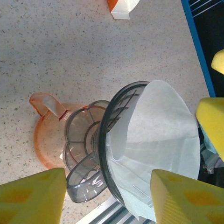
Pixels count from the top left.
<question>The dripper at [103, 140] or the orange saucer at [45, 142]: which one is nearer the fingertips?</question>
<answer>Between the dripper at [103, 140] and the orange saucer at [45, 142], my fingertips are closest to the dripper.</answer>
